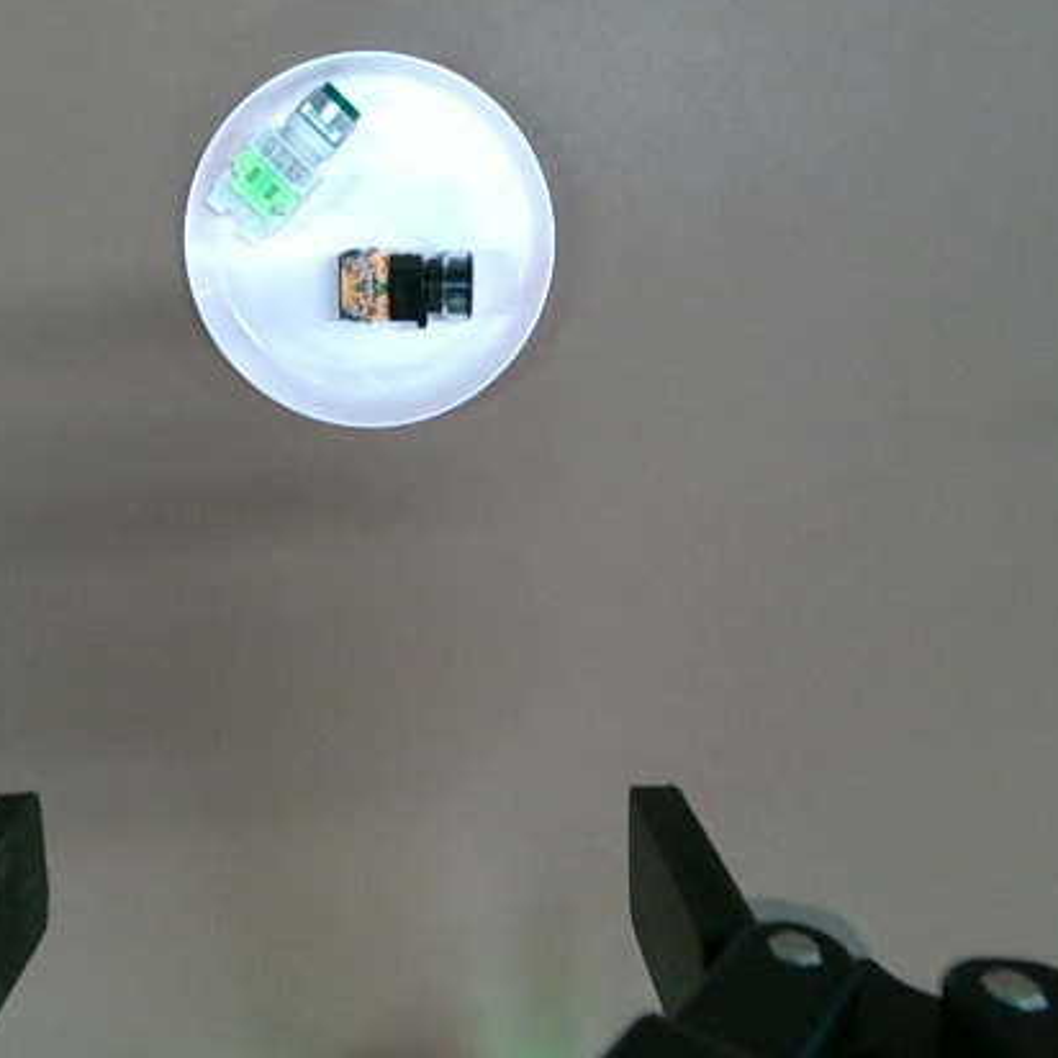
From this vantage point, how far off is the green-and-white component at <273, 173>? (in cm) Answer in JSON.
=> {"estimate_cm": 47.4}
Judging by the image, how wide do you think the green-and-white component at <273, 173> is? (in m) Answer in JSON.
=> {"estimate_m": 0.037}
